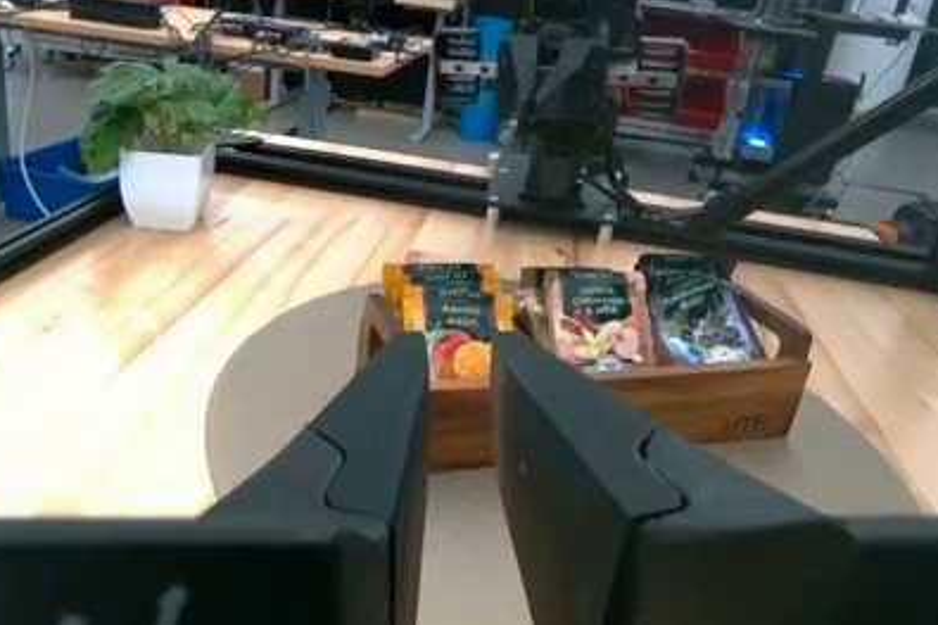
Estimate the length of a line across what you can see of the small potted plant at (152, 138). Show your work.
Actual span ≈ 11.4 cm
Endpoints: (122, 189), (196, 67)
Span in pixels = √((196 - 122)² + (189 - 67)²) = 143 px
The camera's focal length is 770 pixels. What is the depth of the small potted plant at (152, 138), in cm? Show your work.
Depth = focal length · actual span / span in pixels = 770 · 11.4 / 143 = 61.4 cm
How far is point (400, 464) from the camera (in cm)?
6.8
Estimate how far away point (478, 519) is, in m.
0.350
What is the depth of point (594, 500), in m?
0.066
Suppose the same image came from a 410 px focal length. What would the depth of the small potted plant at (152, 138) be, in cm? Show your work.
Depth = focal length · actual span / span in pixels = 410 · 11.4 / 143 = 32.7 cm
